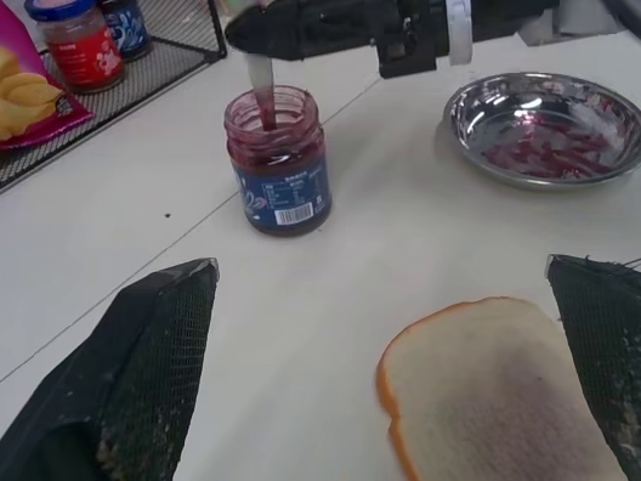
Looking at the spot at pixel x=415, y=179 and the spot at pixel x=154, y=303, the camera sits closer to the spot at pixel x=154, y=303.
From where the picture was taken, the spot at pixel x=526, y=474 is about 197 millimetres away.
The distance from the camera to the spot at pixel x=194, y=75 is 491 millimetres.
From the camera's viewpoint, the closer of the spot at pixel x=346, y=301 and the steel dish located at x=550, y=126 is the spot at pixel x=346, y=301.
The estimated depth of the spot at pixel x=305, y=220 from the camera is 314 millimetres.
